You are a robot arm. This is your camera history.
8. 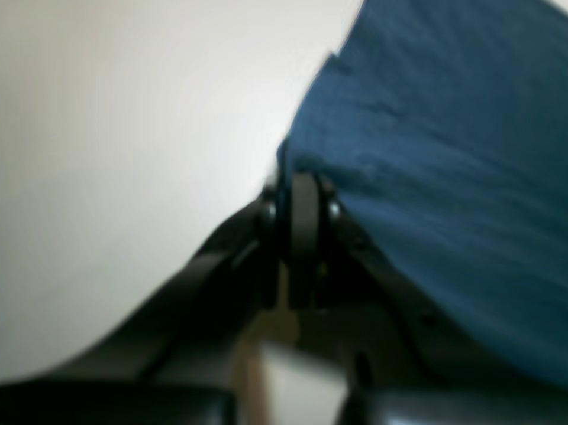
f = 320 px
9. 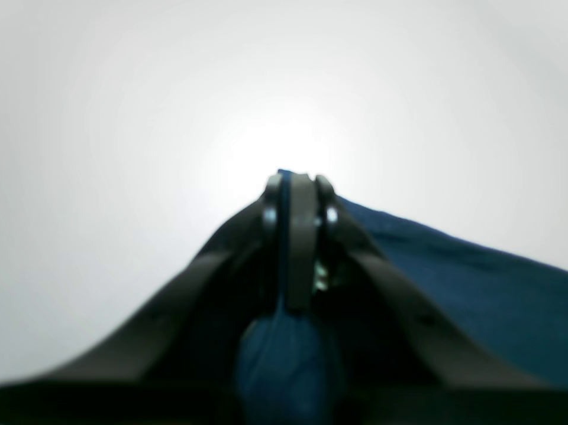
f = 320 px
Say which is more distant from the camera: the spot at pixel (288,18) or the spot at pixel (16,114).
the spot at pixel (288,18)
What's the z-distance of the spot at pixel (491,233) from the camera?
5.3 inches
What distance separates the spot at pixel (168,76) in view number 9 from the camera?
5.9 inches
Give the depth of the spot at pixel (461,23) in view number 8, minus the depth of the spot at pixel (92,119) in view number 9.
3.7 inches
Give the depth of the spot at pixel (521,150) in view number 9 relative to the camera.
5.7 inches
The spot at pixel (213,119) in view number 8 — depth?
8.2 inches
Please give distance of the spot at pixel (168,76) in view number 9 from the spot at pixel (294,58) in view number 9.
2.4 inches
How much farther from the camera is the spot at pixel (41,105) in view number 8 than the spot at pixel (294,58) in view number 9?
1.8 inches
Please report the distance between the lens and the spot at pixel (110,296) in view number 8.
6.5 inches
